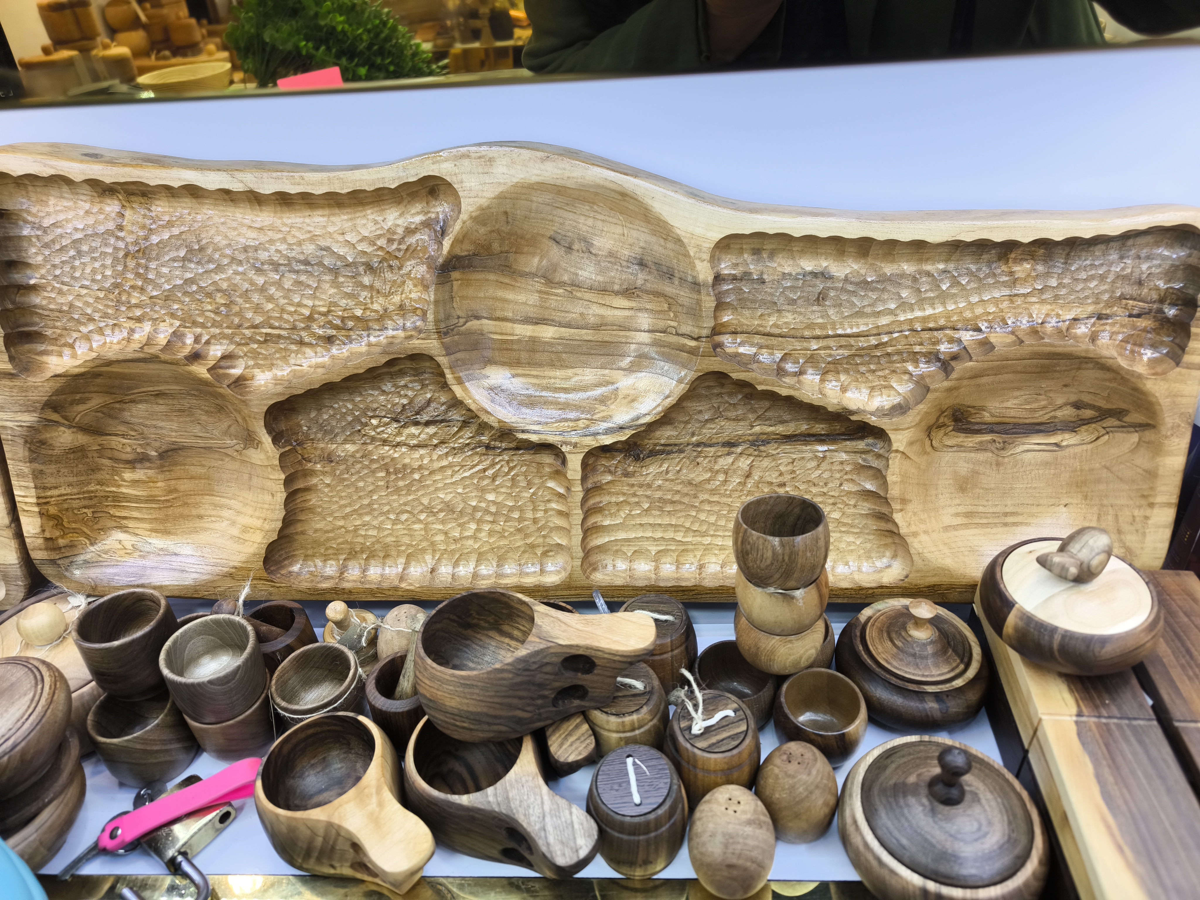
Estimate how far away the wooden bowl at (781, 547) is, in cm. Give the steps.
Opposite edges: (732, 541), (829, 541)
Real size ~ 6.5 cm
Size in the image = 829 - 732 = 97 px
Focal length ~ 830 px
Distance from the camera = focal length * real size / size in the image = 830 * 6.5 / 97 = 55.6 cm
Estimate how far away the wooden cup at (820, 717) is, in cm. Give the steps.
Opposite edges: (832, 670), (832, 767)
Real size ~ 6.5 cm
Size in the image = 767 - 670 = 97 px
Distance from the camera = focal length * real size / size in the image = 830 * 6.5 / 97 = 55.6 cm
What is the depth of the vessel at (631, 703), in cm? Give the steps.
Opposite edges: (640, 662), (640, 744)
Real size ~ 5.5 cm
Size in the image = 744 - 662 = 82 px
Distance from the camera = focal length * real size / size in the image = 830 * 5.5 / 82 = 55.7 cm
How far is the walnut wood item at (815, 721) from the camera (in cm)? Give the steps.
Opposite edges: (831, 669), (831, 766)
Real size ~ 6.5 cm
Size in the image = 766 - 669 = 97 px
Distance from the camera = focal length * real size / size in the image = 830 * 6.5 / 97 = 55.6 cm
